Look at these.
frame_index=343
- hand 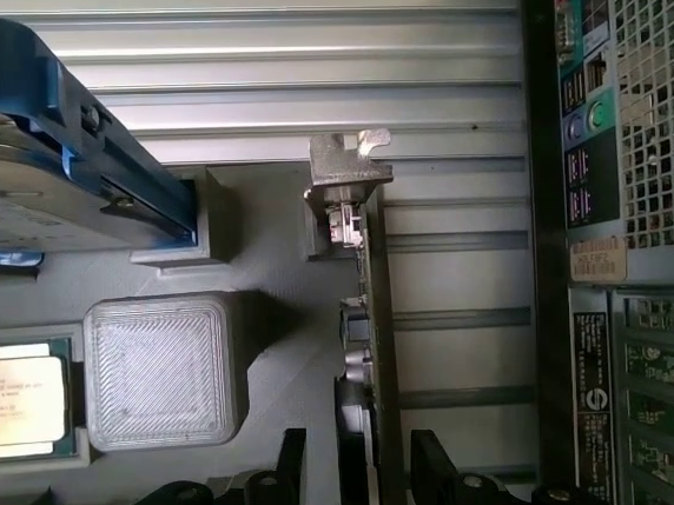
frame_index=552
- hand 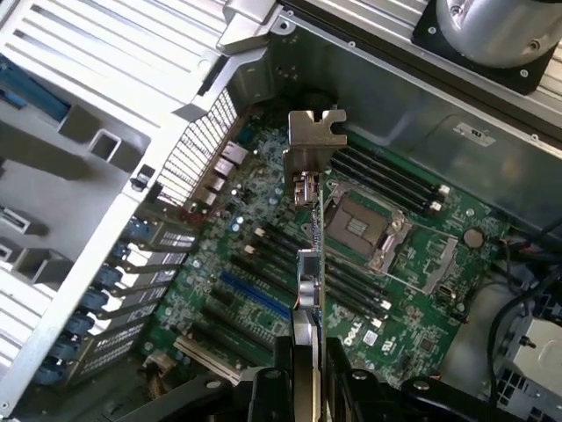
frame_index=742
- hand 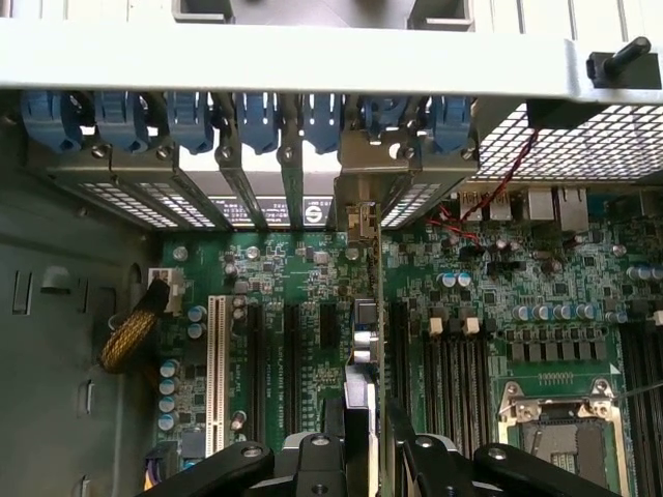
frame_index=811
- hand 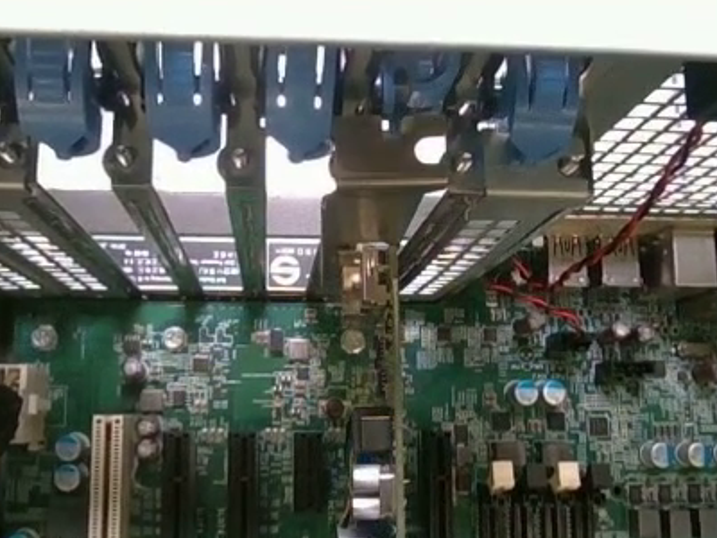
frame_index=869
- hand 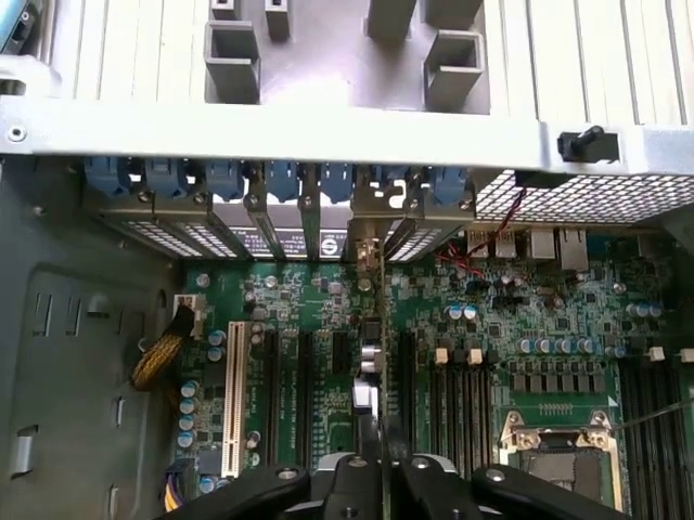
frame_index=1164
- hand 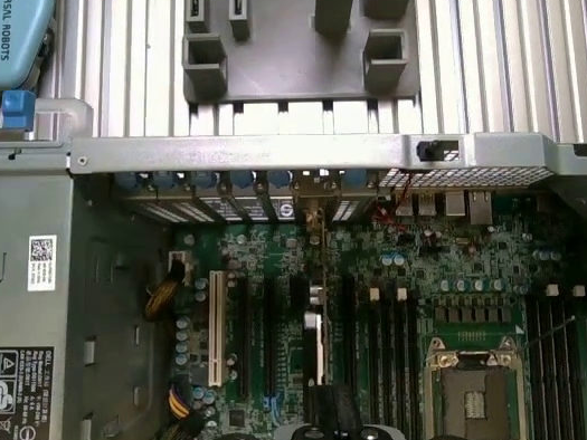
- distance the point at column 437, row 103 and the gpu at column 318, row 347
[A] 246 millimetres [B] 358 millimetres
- [A]
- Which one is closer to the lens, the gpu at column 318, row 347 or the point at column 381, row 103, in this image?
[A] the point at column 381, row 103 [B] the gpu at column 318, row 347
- [B]
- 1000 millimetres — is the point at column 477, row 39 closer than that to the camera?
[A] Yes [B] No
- [A]
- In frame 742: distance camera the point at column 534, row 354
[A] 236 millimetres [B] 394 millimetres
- [A]
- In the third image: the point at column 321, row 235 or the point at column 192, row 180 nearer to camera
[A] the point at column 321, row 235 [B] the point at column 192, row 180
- [B]
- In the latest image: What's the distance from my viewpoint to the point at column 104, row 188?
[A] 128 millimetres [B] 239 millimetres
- [B]
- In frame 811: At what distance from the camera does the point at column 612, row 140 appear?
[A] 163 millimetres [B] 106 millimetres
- [A]
